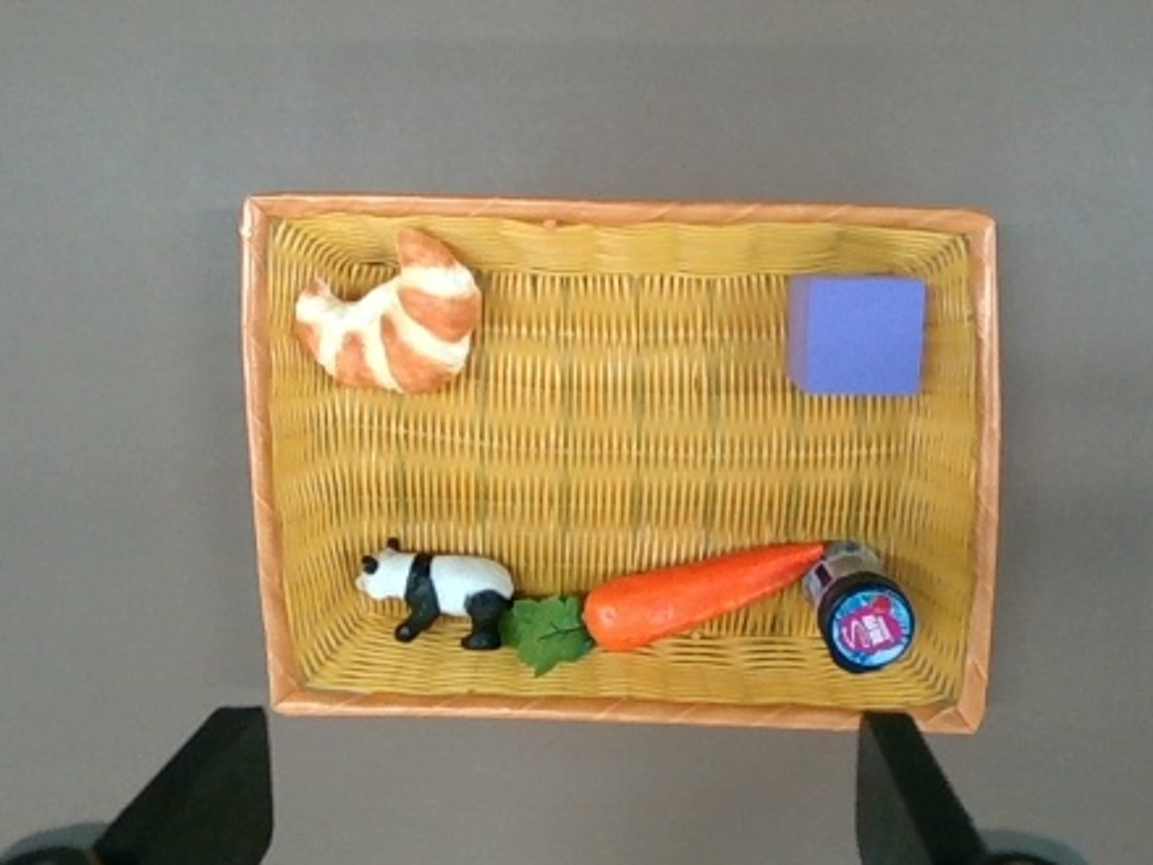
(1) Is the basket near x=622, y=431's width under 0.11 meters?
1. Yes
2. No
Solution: 2.
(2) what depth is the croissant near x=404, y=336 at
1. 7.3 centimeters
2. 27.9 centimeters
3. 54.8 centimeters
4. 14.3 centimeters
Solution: 3.
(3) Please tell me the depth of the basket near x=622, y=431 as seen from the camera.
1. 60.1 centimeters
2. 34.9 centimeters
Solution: 1.
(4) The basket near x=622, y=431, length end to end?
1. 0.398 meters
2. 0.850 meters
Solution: 1.
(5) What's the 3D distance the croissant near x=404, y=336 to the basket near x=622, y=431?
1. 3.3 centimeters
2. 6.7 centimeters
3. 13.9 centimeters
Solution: 3.
